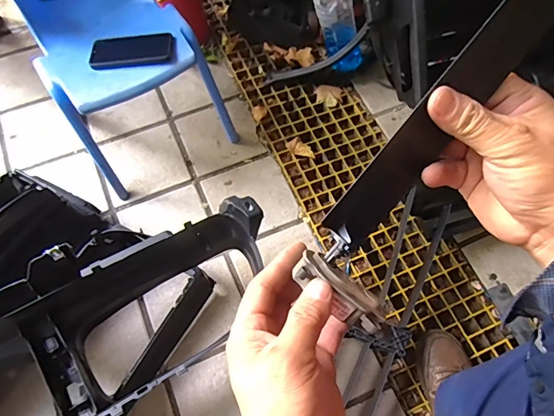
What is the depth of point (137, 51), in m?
0.837
